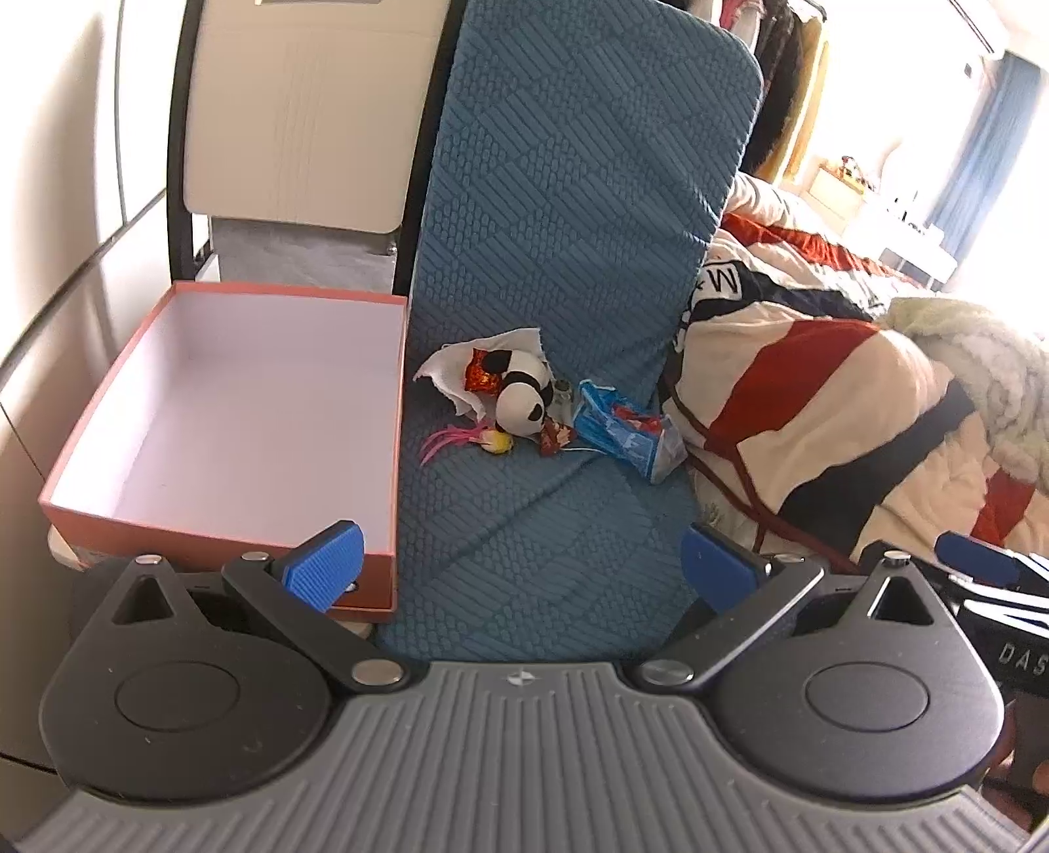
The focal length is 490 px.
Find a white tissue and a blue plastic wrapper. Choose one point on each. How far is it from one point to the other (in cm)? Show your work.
White tissue: pixel (459, 368), depth ≈ 59.7 cm
Blue plastic wrapper: pixel (623, 430), depth ≈ 57.1 cm
Offset across the image ≈ 20.9 cm
Depth offset = 59.7 - 57.1 = 2.6 cm
Distance = √(offset across the image² + depth offset²) = √(20.9² + 2.6²) = 21.1 cm
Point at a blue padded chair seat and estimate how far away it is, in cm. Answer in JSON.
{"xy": [499, 525], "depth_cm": 49.0}
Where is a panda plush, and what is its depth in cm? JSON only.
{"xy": [525, 397], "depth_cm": 53.8}
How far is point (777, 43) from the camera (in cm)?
117.0
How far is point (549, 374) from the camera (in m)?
0.640
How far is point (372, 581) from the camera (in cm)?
33.5
